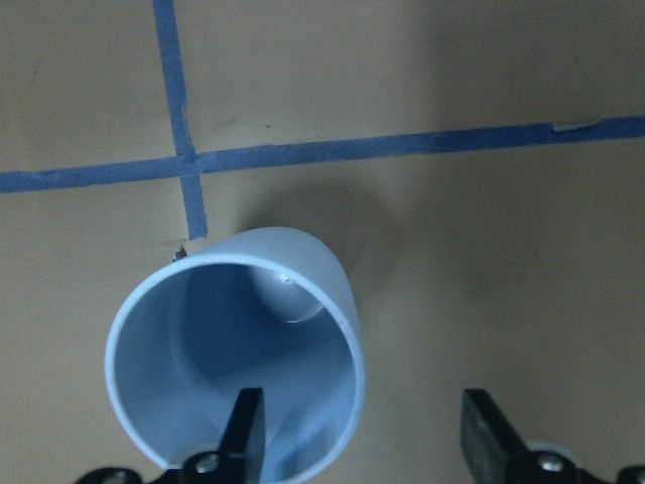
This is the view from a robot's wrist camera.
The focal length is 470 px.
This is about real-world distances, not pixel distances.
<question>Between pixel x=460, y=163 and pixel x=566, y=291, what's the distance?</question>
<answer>My estimate is 8.5 centimeters.</answer>
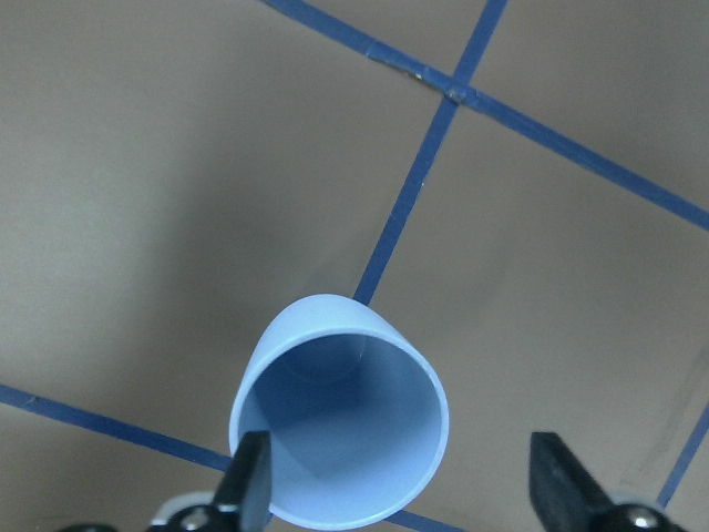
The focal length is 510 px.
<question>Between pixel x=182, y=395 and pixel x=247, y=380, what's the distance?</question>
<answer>My estimate is 12.2 centimeters.</answer>
